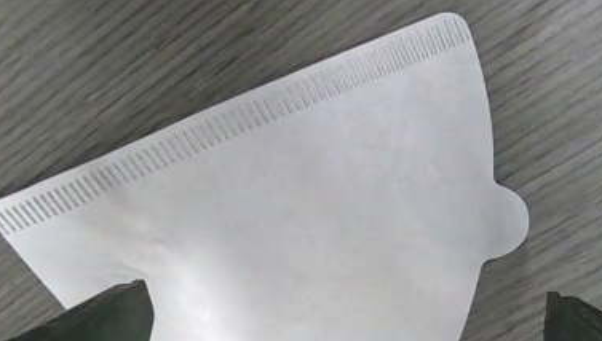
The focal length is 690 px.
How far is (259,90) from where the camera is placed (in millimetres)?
152

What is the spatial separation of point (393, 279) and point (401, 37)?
0.188ft

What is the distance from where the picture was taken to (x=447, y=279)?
0.534 ft

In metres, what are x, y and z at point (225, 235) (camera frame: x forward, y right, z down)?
(0.164, -0.017, 0.015)

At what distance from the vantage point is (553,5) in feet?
0.460

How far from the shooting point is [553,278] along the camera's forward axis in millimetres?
161

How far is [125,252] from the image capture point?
0.168 meters

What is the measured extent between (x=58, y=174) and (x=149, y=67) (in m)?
0.034

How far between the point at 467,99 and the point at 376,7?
0.027 meters

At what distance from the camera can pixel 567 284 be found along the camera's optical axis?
16.1 centimetres

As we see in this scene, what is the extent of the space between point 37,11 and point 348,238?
0.271 feet

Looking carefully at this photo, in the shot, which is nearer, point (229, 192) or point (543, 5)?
point (543, 5)

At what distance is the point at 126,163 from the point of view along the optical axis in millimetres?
160

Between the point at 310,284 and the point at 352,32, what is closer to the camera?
the point at 352,32

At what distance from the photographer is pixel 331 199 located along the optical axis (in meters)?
0.158

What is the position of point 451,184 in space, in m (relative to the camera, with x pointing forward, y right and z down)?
(0.154, 0.034, 0.003)

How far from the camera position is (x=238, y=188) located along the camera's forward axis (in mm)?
160

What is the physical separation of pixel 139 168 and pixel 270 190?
0.099ft

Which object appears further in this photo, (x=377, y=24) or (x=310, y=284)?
(x=310, y=284)

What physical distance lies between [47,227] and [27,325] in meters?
0.030

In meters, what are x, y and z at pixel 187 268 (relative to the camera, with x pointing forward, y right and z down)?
(0.168, -0.027, 0.024)
